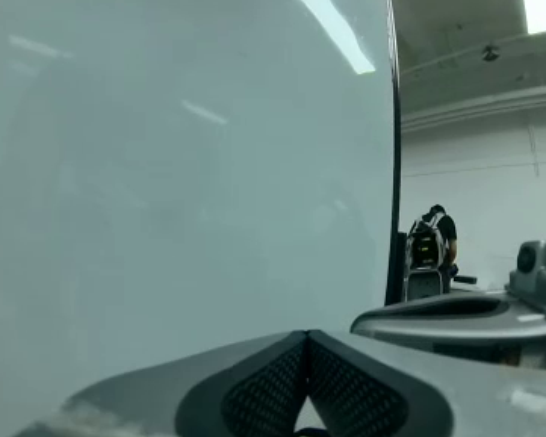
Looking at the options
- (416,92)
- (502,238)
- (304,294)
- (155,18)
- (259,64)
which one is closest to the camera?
(155,18)

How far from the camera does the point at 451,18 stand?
4.887ft

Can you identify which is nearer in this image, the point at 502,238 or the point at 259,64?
the point at 259,64

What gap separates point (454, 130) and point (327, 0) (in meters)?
3.165

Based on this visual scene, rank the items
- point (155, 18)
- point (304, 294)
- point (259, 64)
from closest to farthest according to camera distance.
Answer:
point (155, 18) < point (259, 64) < point (304, 294)

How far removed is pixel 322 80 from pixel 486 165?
9.960ft

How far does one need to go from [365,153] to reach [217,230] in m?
0.184

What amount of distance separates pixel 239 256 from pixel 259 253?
1.5 centimetres

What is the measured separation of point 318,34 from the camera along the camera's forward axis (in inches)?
6.98

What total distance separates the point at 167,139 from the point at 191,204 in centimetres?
3.6

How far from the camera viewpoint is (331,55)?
0.191 metres

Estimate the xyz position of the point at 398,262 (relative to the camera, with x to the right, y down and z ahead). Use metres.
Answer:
(0.175, 0.063, 0.289)

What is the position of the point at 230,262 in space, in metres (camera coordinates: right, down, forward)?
(-0.026, 0.027, 0.137)

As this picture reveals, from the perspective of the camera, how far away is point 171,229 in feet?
0.375

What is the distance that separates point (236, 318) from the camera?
141 millimetres

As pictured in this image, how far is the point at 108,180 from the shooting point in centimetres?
9.3

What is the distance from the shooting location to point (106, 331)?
0.093m

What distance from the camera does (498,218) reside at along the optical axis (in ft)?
5.956

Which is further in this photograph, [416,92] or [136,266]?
[416,92]

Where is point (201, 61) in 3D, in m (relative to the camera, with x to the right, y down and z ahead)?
(-0.043, -0.091, 0.115)

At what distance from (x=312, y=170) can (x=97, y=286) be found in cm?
16.1

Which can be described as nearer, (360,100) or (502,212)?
(360,100)

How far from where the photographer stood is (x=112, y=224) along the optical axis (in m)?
0.096
